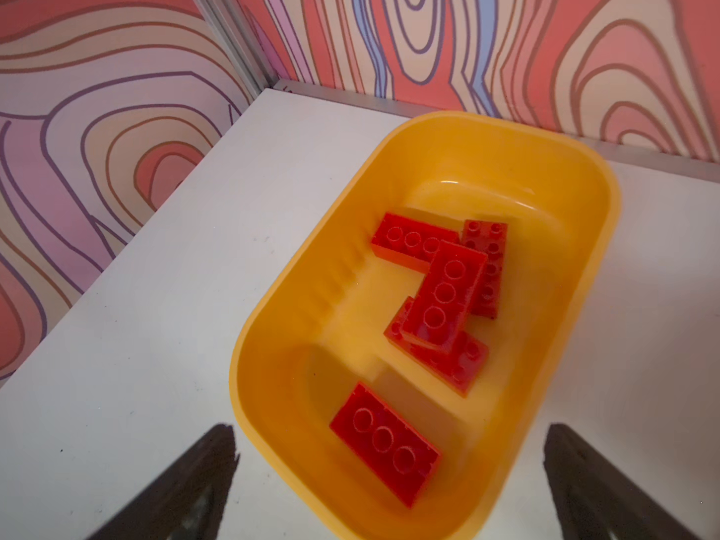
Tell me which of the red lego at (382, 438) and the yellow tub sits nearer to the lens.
red lego
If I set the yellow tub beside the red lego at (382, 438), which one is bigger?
yellow tub
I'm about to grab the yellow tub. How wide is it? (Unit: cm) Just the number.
16.4
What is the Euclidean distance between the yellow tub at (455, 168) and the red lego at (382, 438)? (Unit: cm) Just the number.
20.1
